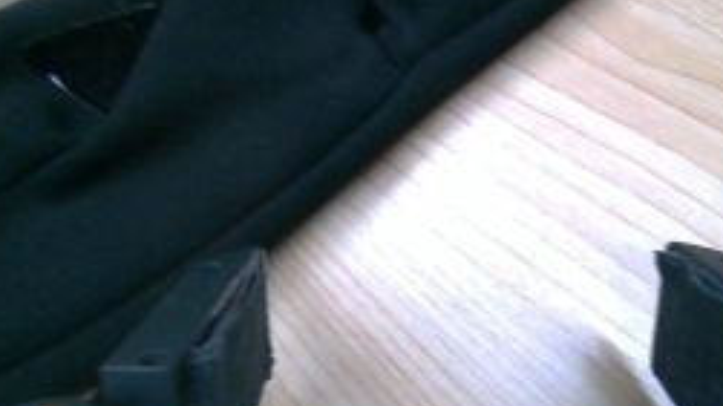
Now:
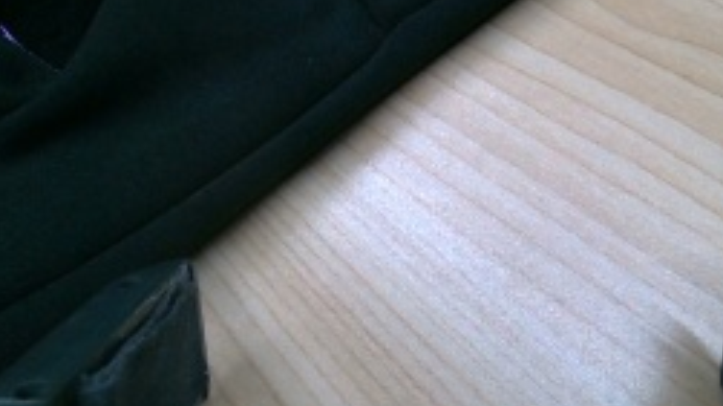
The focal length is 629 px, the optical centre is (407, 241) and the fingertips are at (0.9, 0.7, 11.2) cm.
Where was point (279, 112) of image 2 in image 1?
[304, 150]
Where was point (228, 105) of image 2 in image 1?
[258, 145]
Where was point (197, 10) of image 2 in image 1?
[228, 55]
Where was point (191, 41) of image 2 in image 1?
[223, 85]
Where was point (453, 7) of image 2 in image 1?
[466, 46]
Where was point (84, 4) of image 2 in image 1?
[124, 50]
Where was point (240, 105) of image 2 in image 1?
[269, 145]
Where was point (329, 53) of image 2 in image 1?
[351, 94]
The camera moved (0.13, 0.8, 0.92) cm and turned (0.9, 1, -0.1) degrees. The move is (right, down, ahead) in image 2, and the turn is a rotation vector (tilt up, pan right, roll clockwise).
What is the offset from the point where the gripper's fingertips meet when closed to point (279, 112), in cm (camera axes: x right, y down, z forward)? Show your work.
Same point in image 1: (304, 150)
Lens distortion: small
With the camera's turn undone = (304, 150) rotated by (-0.9, -1, 0.1) degrees = (293, 160)
Shift in y = 160 - 112 = 48 px
Pixels from centre = 160 - 241 = -81 px
Depth = (focal length * move down - pixels from centre * move ahead) / shift = (629 * 0.8 - (-81) * 0.92) / 48 = (503.2 - (-74.52)) / 48 = 577.72 / 48 = 12.0 cm
Right of the camera = (x - centre x) * depth / focal length = (279 - 407) * 12.0 / 629 = -2.4 cm
Down from the camera = (y - centre y) * depth / focal length = (112 - 241) * 12.0 / 629 = -2.5 cm
Offset = (right, down, depth) - fingertips = (-2.4, -2.5, 12.0) - (0.9, 0.7, 11.2) = (-3.3, -3.2, 0.8) cm
Is that point where the fingertips would close? no
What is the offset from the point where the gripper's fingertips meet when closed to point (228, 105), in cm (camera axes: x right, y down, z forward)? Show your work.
Same point in image 1: (258, 145)
Lens distortion: small
With the camera's turn undone = (258, 145) rotated by (-0.9, -1, 0.1) degrees = (247, 154)
Shift in y = 154 - 105 = 49 px
Pixels from centre = 154 - 241 = -87 px
Depth = (focal length * move down - pixels from centre * move ahead) / shift = (629 * 0.8 - (-87) * 0.92) / 49 = (503.2 - (-80.04)) / 49 = 583.24 / 49 = 11.9 cm
Right of the camera = (x - centre x) * depth / focal length = (228 - 407) * 11.9 / 629 = -3.4 cm
Down from the camera = (y - centre y) * depth / focal length = (105 - 241) * 11.9 / 629 = -2.6 cm
Offset = (right, down, depth) - fingertips = (-3.4, -2.6, 11.9) - (0.9, 0.7, 11.2) = (-4.3, -3.3, 0.7) cm
Is that point where the fingertips would close? no
